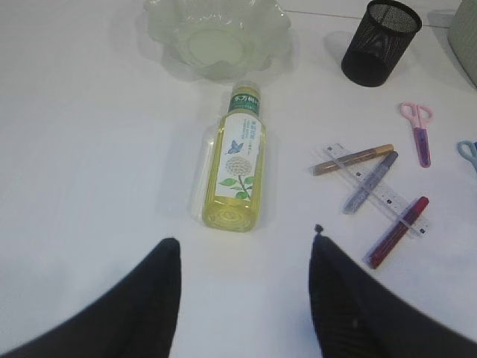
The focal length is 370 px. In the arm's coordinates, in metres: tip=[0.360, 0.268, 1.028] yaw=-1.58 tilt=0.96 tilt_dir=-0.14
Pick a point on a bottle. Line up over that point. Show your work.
Bottle: at (234, 186)
Going straight down, the gripper lands at: (188, 357)
Offset right in the image ≈ 0.030 m
Offset up in the image ≈ 0.151 m
Image right, in the arm's axes = (cos(yaw), sin(yaw)) = (cos(-1.58), sin(-1.58)) = (-0.009, -1.000)
Image up, in the arm's axes = (-sin(yaw), cos(yaw)) = (1.000, -0.009)
Move = offset right × image right + offset up × image up = 0.030 × (-0.009, -1.000) + 0.151 × (1.000, -0.009) = (0.151, -0.031) m
Goal = tip + move = (0.360, 0.268) + (0.151, -0.031) = (0.511, 0.237) m
Distance to move = √(0.151² + (-0.031)²) = 0.154 m
Lined up to begin with (within 0.02 m)? 0.154 ≥ 0.02, so no
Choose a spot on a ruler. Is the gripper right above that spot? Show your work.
Ruler: at (391, 204)
Going straight down, the gripper lands at: (188, 357)
Offset right in the image ≈ 0.237 m
Offset up in the image ≈ 0.175 m
Image right, in the arm's axes = (cos(yaw), sin(yaw)) = (cos(-1.58), sin(-1.58)) = (-0.009, -1.000)
Image up, in the arm's axes = (-sin(yaw), cos(yaw)) = (1.000, -0.009)
Move = offset right × image right + offset up × image up = 0.237 × (-0.009, -1.000) + 0.175 × (1.000, -0.009) = (0.173, -0.239) m
Goal = tip + move = (0.360, 0.268) + (0.173, -0.239) = (0.533, 0.029) m
Distance to move = √(0.173² + (-0.239)²) = 0.295 m
Lined up (within 0.02 m)? 0.295 ≥ 0.02, so no
